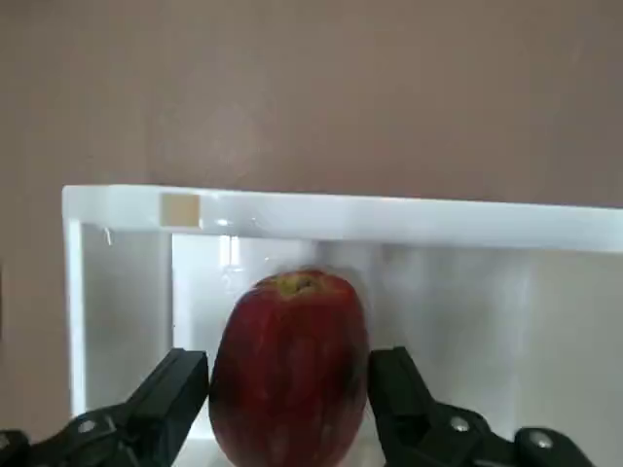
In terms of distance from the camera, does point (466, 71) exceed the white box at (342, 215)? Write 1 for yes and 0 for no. 1
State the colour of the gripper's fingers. Black
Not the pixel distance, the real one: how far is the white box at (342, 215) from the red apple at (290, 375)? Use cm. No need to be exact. 6 centimetres.
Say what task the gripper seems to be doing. Picking up or placing a fruit
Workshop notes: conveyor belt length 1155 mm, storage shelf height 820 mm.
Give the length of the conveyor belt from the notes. 1155 mm
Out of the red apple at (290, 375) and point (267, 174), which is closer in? The red apple at (290, 375).
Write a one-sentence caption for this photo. A black two-fingered gripper holds a shiny red apple in a white container on a brown surface.
